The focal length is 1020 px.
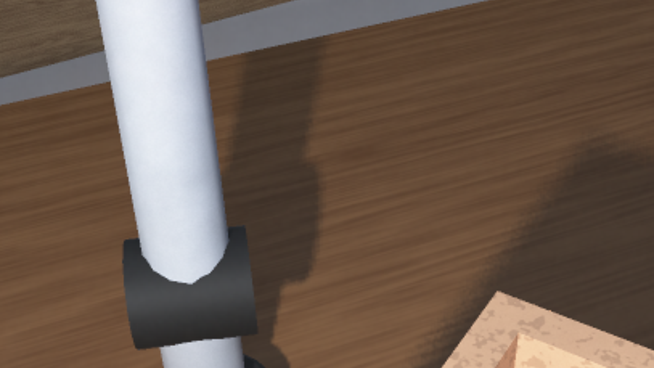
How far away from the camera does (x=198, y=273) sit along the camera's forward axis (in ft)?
1.50

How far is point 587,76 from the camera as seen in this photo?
0.83 metres

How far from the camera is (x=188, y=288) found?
45.9cm

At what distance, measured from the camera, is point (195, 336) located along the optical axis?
47.0 centimetres

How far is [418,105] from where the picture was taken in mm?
802

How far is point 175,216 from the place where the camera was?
44.0cm

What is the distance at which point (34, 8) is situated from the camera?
2603mm

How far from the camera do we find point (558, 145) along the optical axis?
2.467 feet

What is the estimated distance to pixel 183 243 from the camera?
0.45m
